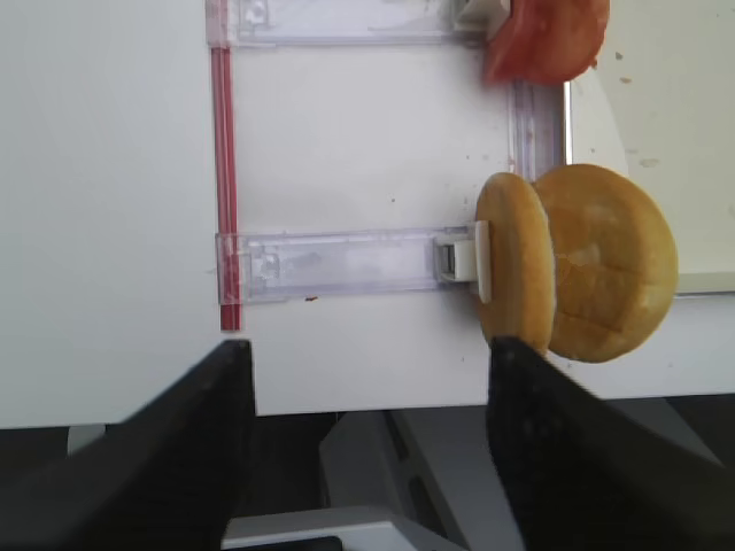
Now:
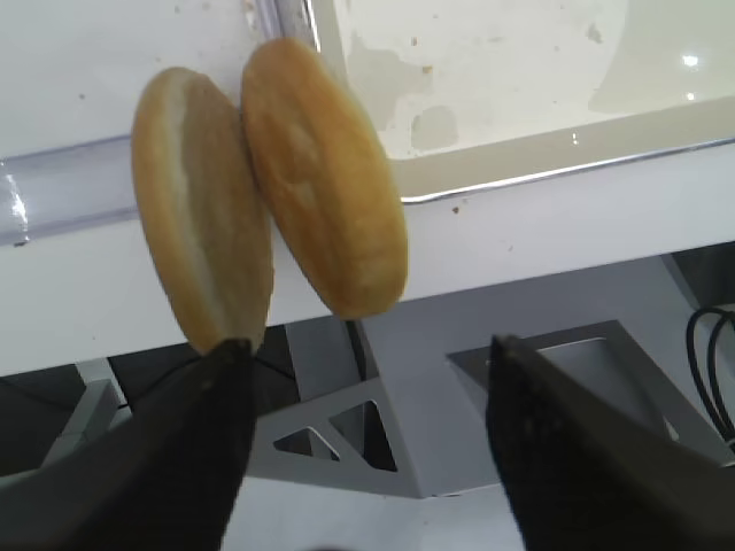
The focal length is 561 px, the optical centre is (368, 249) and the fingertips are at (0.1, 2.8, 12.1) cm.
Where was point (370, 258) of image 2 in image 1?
[655, 283]
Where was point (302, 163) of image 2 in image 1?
[596, 228]
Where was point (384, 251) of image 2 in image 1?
[665, 280]
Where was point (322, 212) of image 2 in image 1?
[605, 261]
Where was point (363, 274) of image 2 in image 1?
[646, 296]
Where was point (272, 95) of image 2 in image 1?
[567, 194]
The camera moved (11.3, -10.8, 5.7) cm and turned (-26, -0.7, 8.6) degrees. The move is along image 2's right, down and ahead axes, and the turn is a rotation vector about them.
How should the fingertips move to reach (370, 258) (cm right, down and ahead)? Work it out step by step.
Match in image 1: (655, 283)
Lens distortion: small
Corrected for the turn = (655, 283) rotated by (26, 0.7, -8.6) degrees = (675, -35)
Shift in x = 675 - 370 = 305 px
Pixels from centre = 675 - 368 = 307 px
Depth = (focal length * move right - pixels from centre * move ahead) / shift = (561 * 11.3 - 307 * 5.7) / 305 = (6339.3 - 1749.9) / 305 = 4589.4 / 305 = 15.0 cm
Right of the camera = (x - centre x) * depth / focal length = (370 - 368) * 15.0 / 561 = 0.1 cm
Down from the camera = (y - centre y) * depth / focal length = (258 - 249) * 15.0 / 561 = 0.2 cm
From the fingertips = (right, down, depth) - fingertips = (0.1, 0.2, 15.0) - (0.1, 2.8, 12.1) = (0.0, -2.6, 2.9) cm
Would the fingertips close on that exact spot? no
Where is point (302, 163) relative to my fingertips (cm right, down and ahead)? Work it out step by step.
Match in image 1: (596, 228)
Lens distortion: small
Corrected for the turn = (596, 228) rotated by (26, 0.7, -8.6) degrees = (611, -94)
Shift in x = 611 - 302 = 309 px
Pixels from centre = 611 - 368 = 243 px
Depth = (focal length * move right - pixels from centre * move ahead) / shift = (561 * 11.3 - 243 * 5.7) / 309 = (6339.3 - 1385.1) / 309 = 4954.2 / 309 = 16.0 cm
Right of the camera = (x - centre x) * depth / focal length = (302 - 368) * 16.0 / 561 = -1.9 cm
Down from the camera = (y - centre y) * depth / focal length = (163 - 249) * 16.0 / 561 = -2.5 cm
From the fingertips = (right, down, depth) - fingertips = (-1.9, -2.5, 16.0) - (0.1, 2.8, 12.1) = (-2.0, -5.3, 3.9) cm
Would the fingertips close on that exact spot? no
